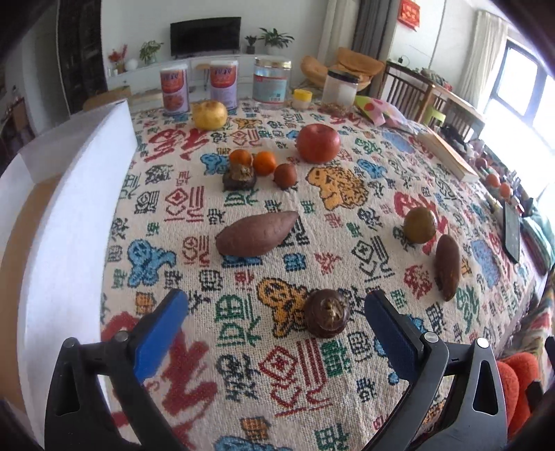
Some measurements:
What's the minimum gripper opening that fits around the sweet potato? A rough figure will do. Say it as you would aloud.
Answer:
thirty-eight millimetres
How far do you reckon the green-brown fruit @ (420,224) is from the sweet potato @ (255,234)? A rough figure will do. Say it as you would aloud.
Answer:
one hundred ninety-six millimetres
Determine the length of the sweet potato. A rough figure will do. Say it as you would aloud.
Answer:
seventy-two millimetres
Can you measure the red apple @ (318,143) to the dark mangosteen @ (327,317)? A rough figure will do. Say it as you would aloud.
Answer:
two hundred thirty millimetres
